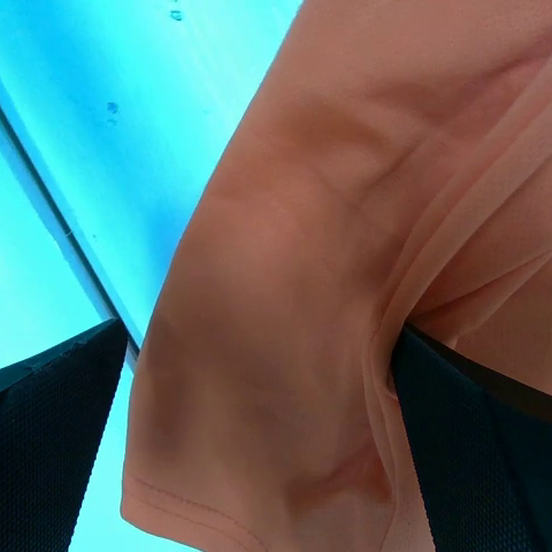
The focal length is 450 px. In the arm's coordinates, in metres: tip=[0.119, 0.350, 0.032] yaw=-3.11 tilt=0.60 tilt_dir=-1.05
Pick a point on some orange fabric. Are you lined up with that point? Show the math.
Orange fabric: pixel (426, 166)
Where the gripper would land, going straight down: (257, 328)
Error right in the picture ≈ 0.048 m
Error up in the picture ≈ 0.055 m
Picture right, in the arm's axes = (cos(yaw), sin(yaw)) = (cos(-3.11), sin(-3.11)) = (-1.000, -0.032)
Picture up, in the arm's axes = (-sin(yaw), cos(yaw)) = (0.032, -1.000)
Move = error right · picture right + error up · picture up = 0.048 · (-1.000, -0.032) + 0.055 · (0.032, -1.000) = (-0.046, -0.057) m
Target = tip + move = (0.119, 0.350) + (-0.046, -0.057) = (0.073, 0.293) m
Length of the move = √((-0.046)² + (-0.057)²) = 0.073 m
Lined up (within 0.02 m)? 0.073 ≥ 0.02, so no
